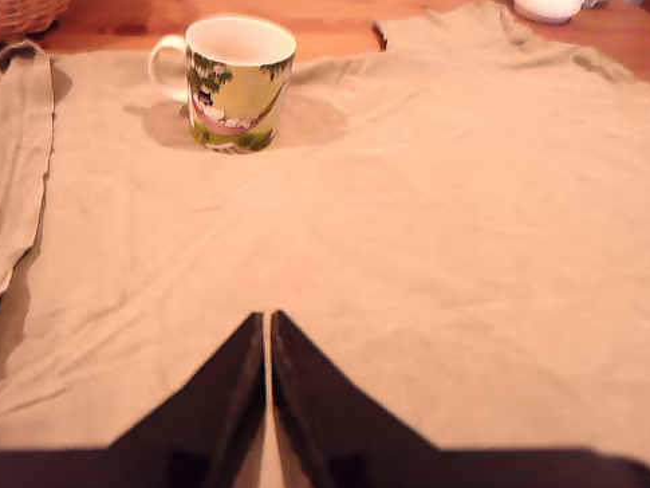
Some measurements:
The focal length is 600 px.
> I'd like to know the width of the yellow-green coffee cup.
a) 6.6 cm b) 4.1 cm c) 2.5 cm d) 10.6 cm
d
